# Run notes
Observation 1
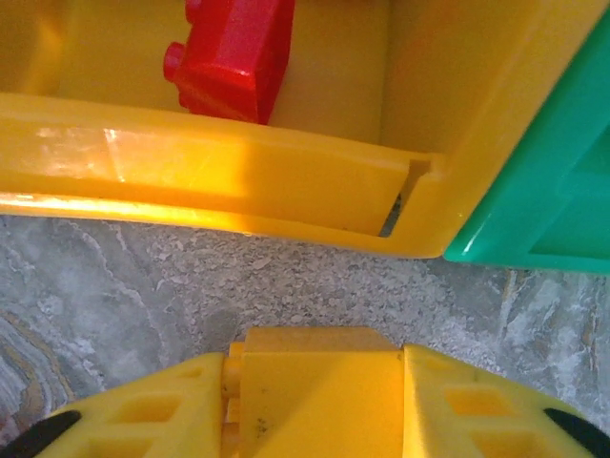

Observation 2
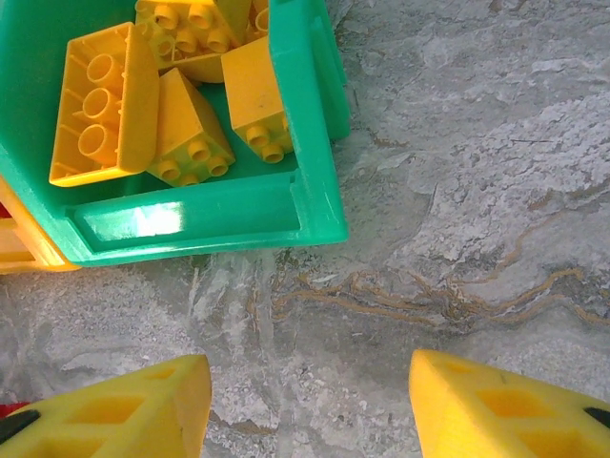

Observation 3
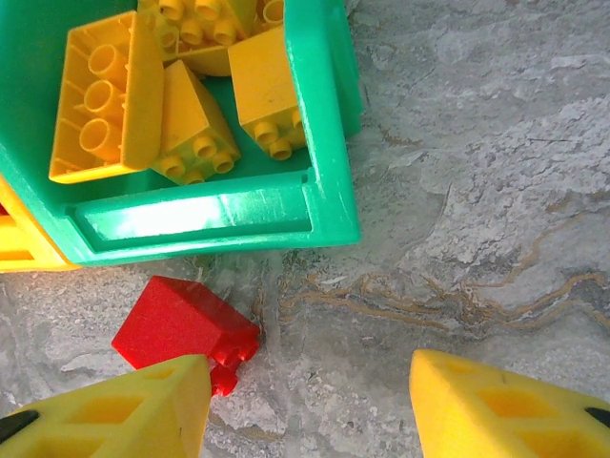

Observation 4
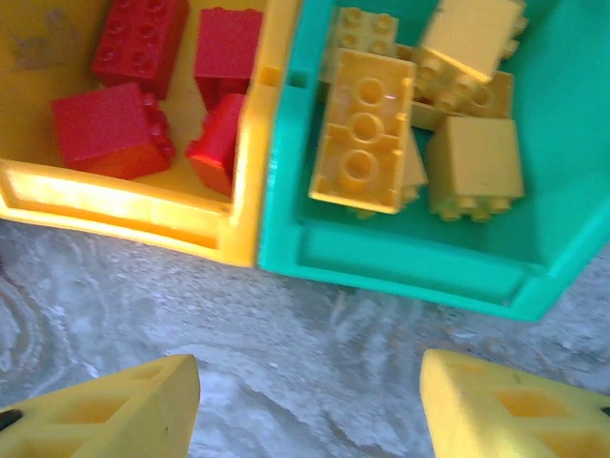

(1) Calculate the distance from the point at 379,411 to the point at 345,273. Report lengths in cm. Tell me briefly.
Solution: It comes to 7.3 cm.
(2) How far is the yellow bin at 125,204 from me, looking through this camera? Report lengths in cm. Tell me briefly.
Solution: It's roughly 14.8 cm from the lens.
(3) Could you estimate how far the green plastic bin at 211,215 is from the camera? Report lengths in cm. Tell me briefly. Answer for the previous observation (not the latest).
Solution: It's about 13.1 cm away.
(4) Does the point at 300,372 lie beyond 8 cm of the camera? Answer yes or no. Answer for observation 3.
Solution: yes
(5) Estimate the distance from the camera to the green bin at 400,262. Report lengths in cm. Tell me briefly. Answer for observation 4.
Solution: 14.9 cm.
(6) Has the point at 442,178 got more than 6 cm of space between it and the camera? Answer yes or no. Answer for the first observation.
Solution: yes
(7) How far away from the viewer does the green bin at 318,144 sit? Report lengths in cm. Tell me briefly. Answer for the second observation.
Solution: It's 10.9 cm away.
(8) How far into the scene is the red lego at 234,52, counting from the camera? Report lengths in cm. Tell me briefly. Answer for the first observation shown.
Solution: That's 7.0 cm.
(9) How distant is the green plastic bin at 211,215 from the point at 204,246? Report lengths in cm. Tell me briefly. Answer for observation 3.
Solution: I'd say 1.3 cm.
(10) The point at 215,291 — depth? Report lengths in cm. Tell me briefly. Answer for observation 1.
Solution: About 11.5 cm from the camera.
